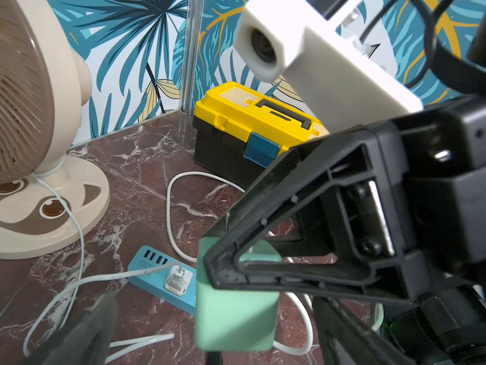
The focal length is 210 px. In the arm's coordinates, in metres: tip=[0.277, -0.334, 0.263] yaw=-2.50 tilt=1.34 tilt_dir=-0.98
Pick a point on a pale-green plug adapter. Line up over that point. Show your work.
Pale-green plug adapter: at (233, 313)
Where the gripper would land: (214, 298)
Error right in the image ≈ 0.010 m
Error up in the image ≈ -0.004 m
Image right, in the arm's axes = (cos(yaw), sin(yaw)) = (cos(-2.50), sin(-2.50)) = (-0.801, -0.598)
Image up, in the arm's axes = (-sin(yaw), cos(yaw)) = (0.598, -0.801)
Move = error right × image right + error up × image up = 0.010 × (-0.801, -0.598) + (-0.004) × (0.598, -0.801) = (-0.010, -0.003) m
Target = tip + move = (0.277, -0.334) + (-0.010, -0.003) = (0.267, -0.337) m
Distance to move = √((-0.010)² + (-0.003)²) = 0.010 m
Lined up to begin with (within 0.02 m)? 0.010 < 0.02, so yes
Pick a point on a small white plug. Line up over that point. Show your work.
Small white plug: at (175, 280)
Where the gripper would land: (214, 298)
Error right in the image ≈ -0.008 m
Error up in the image ≈ 0.107 m
Image right, in the arm's axes = (cos(yaw), sin(yaw)) = (cos(-2.50), sin(-2.50)) = (-0.801, -0.598)
Image up, in the arm's axes = (-sin(yaw), cos(yaw)) = (0.598, -0.801)
Move = error right × image right + error up × image up = -0.008 × (-0.801, -0.598) + 0.107 × (0.598, -0.801) = (0.070, -0.081) m
Target = tip + move = (0.277, -0.334) + (0.070, -0.081) = (0.347, -0.415) m
Distance to move = √(0.070² + (-0.081)²) = 0.107 m
Lined up to begin with (within 0.02 m)? 0.107 ≥ 0.02, so no
